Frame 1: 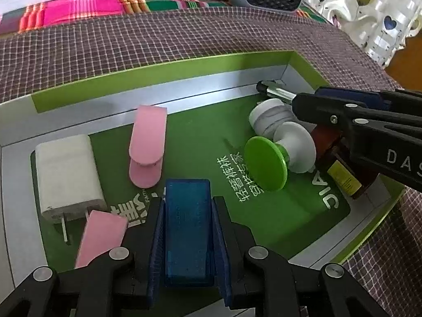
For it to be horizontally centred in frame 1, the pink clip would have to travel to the right.
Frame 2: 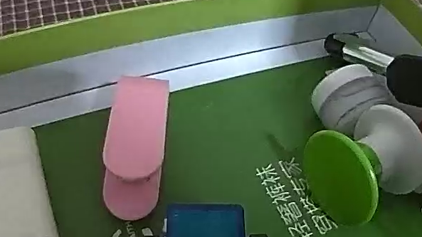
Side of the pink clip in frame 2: left.
